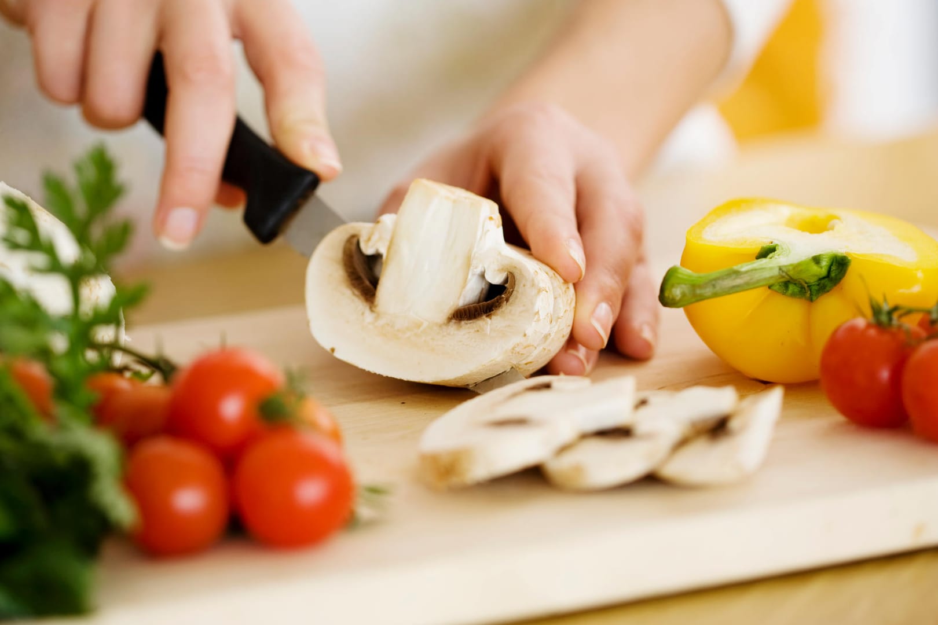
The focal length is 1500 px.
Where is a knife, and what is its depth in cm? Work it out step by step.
Pixel: (276, 193)
Edge pixels: (146, 81), (498, 387)
Size in pixels = √((498 - 146)² + (387 - 81)²) = 466 px
True size ≈ 14.5 cm
Depth = focal length · true size / size in pixels = 1500 · 14.5 / 466 = 46.7 cm
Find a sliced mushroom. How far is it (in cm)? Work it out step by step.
Pixel: (435, 292)
Edge pixels: (308, 275), (572, 311)
Size in pixels = √((572 - 308)² + (311 - 275)²) = 266 px
True size ≈ 7.9 cm
Depth = focal length · true size / size in pixels = 1500 · 7.9 / 266 = 44.5 cm
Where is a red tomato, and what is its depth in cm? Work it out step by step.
Pixel: (176, 496)
Edge pixels: (161, 436), (190, 552)
Size in pixels = √((190 - 161)² + (552 - 436)²) = 120 px
True size ≈ 2.7 cm
Depth = focal length · true size / size in pixels = 1500 · 2.7 / 120 = 33.8 cm
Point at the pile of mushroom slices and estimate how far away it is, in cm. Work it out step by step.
Pixel: (600, 435)
Edge pixels: (420, 440), (772, 429)
Size in pixels = √((772 - 420)² + (440 - 429)²) = 352 px
True size ≈ 8.6 cm
Depth = focal length · true size / size in pixels = 1500 · 8.6 / 352 = 36.6 cm
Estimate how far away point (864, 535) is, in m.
0.361
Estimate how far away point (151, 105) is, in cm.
48.4
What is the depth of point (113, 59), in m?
0.468
